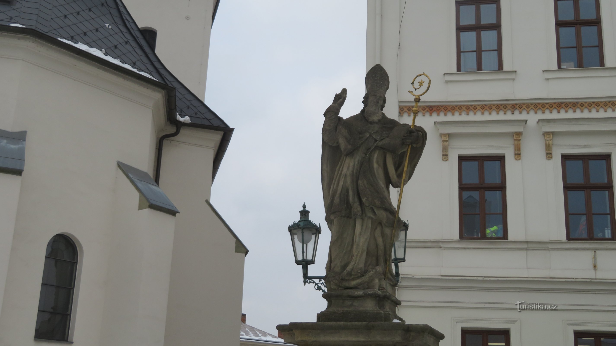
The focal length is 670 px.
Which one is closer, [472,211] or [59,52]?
[59,52]

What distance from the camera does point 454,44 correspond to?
14.4 m

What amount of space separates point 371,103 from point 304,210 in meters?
3.52

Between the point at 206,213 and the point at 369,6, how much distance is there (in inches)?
229

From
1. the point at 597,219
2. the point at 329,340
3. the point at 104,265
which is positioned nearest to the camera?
the point at 329,340

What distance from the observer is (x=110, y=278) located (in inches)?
415

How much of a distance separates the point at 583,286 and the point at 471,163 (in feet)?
10.3

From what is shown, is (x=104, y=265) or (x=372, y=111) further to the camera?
(x=104, y=265)

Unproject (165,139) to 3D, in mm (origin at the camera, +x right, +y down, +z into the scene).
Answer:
(-2997, -707, 14078)

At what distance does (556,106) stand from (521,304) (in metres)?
4.13

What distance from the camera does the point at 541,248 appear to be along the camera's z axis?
12.8m

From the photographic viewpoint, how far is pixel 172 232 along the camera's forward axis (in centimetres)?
1091

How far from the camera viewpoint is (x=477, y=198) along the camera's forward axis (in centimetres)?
1340

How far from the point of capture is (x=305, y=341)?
5.12m

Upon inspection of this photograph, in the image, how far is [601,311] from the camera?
1224cm

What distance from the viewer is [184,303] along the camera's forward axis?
43.1ft

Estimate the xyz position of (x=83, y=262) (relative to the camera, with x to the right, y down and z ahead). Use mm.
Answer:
(-3471, 1386, 10336)

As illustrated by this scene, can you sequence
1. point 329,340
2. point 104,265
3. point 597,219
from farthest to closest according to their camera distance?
point 597,219
point 104,265
point 329,340

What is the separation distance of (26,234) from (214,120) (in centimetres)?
601

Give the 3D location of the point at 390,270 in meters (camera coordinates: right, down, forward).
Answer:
(0.70, 0.83, 5.70)

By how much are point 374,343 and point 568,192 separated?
31.2 ft

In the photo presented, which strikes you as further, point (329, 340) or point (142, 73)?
point (142, 73)

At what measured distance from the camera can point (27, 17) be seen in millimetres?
11188
